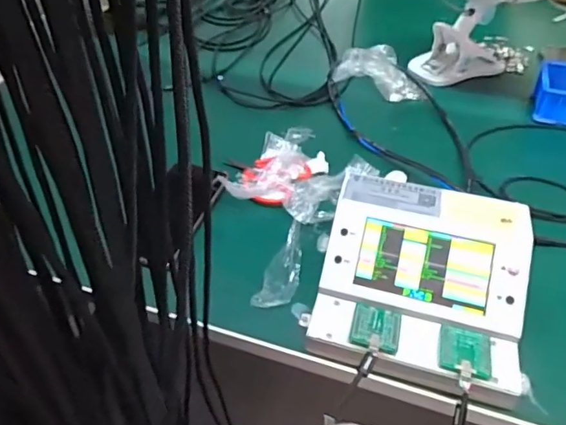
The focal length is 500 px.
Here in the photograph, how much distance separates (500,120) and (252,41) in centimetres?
43.3

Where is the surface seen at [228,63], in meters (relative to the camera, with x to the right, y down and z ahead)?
(-0.092, -0.249, 0.821)

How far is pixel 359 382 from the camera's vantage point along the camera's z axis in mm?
402

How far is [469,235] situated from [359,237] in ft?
0.314

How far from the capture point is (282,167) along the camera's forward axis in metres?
0.603

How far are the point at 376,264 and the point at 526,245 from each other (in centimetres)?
12.8

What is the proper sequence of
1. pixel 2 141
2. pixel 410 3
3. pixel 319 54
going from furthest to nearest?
pixel 410 3, pixel 319 54, pixel 2 141

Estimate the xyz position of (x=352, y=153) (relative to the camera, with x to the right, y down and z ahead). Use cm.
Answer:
(8.9, -7.7, 65.2)

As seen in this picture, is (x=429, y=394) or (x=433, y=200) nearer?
(x=429, y=394)

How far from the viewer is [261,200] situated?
57.9cm

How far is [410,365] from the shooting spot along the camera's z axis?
41.9 cm

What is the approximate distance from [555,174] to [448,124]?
0.148m

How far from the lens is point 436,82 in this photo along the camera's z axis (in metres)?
0.811

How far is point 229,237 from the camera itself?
55.2 cm

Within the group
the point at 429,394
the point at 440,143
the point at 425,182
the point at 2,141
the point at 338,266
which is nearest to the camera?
the point at 2,141

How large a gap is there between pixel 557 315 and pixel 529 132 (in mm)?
331

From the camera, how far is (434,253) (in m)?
0.458

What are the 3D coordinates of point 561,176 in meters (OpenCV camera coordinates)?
(0.342, -0.045, 0.637)

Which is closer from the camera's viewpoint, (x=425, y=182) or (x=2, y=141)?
(x=2, y=141)

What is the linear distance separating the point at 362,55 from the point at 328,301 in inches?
18.08

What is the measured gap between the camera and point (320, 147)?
0.655 m

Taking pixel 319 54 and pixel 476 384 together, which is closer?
pixel 476 384

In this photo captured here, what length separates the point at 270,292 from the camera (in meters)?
0.492
